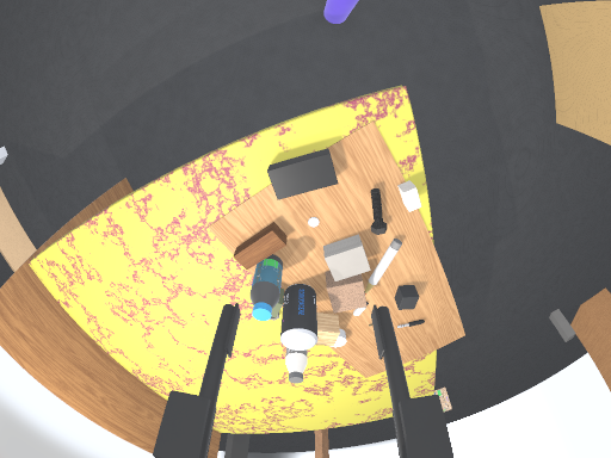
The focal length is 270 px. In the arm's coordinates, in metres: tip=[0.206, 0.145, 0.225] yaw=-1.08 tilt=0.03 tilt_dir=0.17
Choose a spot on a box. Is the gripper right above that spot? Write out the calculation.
Box: pixel (302, 174)
Where the gripper would land: (306, 152)
Gap right in the picture ≈ -0.005 m
Gap up in the picture ≈ -0.024 m
Picture right, in the arm's axes = (cos(yaw), sin(yaw)) = (cos(-1.08), sin(-1.08)) = (0.471, -0.882)
Picture up, in the arm's axes = (-sin(yaw), cos(yaw)) = (0.882, 0.471)
Move = gap right × picture right + gap up × picture up = -0.005 × (0.471, -0.882) + (-0.024) × (0.882, 0.471) = (-0.024, -0.007) m
Goal = tip + move = (0.206, 0.145) + (-0.024, -0.007) = (0.182, 0.138) m
Distance to move = √((-0.024)² + (-0.007)²) = 0.025 m
Lined up (within 0.02 m)? 0.025 ≥ 0.02, so no
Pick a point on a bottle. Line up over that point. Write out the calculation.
Bottle: pixel (266, 286)
Where the gripper would land: (306, 152)
Gap right in the picture ≈ -0.061 m
Gap up in the picture ≈ -0.188 m
Picture right, in the arm's axes = (cos(yaw), sin(yaw)) = (cos(-1.08), sin(-1.08)) = (0.471, -0.882)
Picture up, in the arm's axes = (-sin(yaw), cos(yaw)) = (0.882, 0.471)
Move = gap right × picture right + gap up × picture up = -0.061 × (0.471, -0.882) + (-0.188) × (0.882, 0.471) = (-0.195, -0.035) m
Goal = tip + move = (0.206, 0.145) + (-0.195, -0.035) = (0.011, 0.110) m
Distance to move = √((-0.195)² + (-0.035)²) = 0.198 m
Lined up already (within 0.02 m)? 0.198 ≥ 0.02, so no
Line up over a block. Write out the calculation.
Block: pixel (260, 246)
Where the gripper would land: (306, 152)
Gap right in the picture ≈ -0.075 m
Gap up in the picture ≈ -0.151 m
Picture right, in the arm's axes = (cos(yaw), sin(yaw)) = (cos(-1.08), sin(-1.08)) = (0.471, -0.882)
Picture up, in the arm's axes = (-sin(yaw), cos(yaw)) = (0.882, 0.471)
Move = gap right × picture right + gap up × picture up = -0.075 × (0.471, -0.882) + (-0.151) × (0.882, 0.471) = (-0.169, -0.005) m
Goal = tip + move = (0.206, 0.145) + (-0.169, -0.005) = (0.037, 0.140) m
Distance to move = √((-0.169)² + (-0.005)²) = 0.169 m
Lined up already (within 0.02 m)? 0.169 ≥ 0.02, so no
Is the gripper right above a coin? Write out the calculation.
Coin: pixel (313, 222)
Where the gripper would land: (306, 152)
Gap right in the picture ≈ 0.013 m
Gap up in the picture ≈ -0.120 m
Picture right, in the arm's axes = (cos(yaw), sin(yaw)) = (cos(-1.08), sin(-1.08)) = (0.471, -0.882)
Picture up, in the arm's axes = (-sin(yaw), cos(yaw)) = (0.882, 0.471)
Move = gap right × picture right + gap up × picture up = 0.013 × (0.471, -0.882) + (-0.120) × (0.882, 0.471) = (-0.100, -0.068) m
Goal = tip + move = (0.206, 0.145) + (-0.100, -0.068) = (0.106, 0.077) m
Distance to move = √((-0.100)² + (-0.068)²) = 0.121 m
Lined up (within 0.02 m)? 0.121 ≥ 0.02, so no
